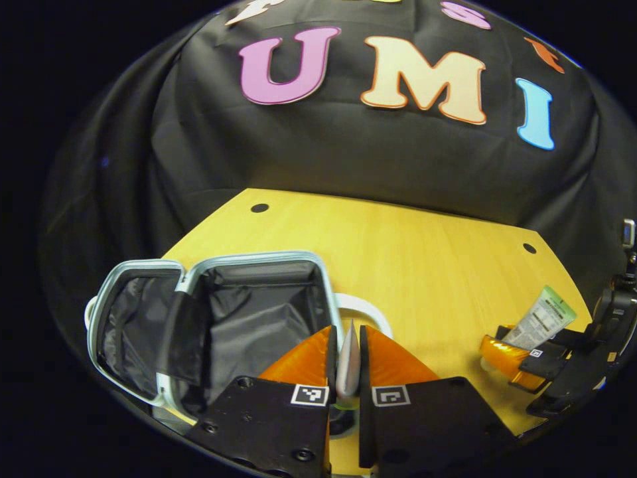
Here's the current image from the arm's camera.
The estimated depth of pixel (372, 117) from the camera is 456 mm.
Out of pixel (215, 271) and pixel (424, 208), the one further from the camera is pixel (424, 208).
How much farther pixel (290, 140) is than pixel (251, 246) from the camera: 90 mm.
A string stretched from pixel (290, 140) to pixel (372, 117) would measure 248 mm.
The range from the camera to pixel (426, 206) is 591 mm.
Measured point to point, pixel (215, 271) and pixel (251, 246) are 147 mm apart.
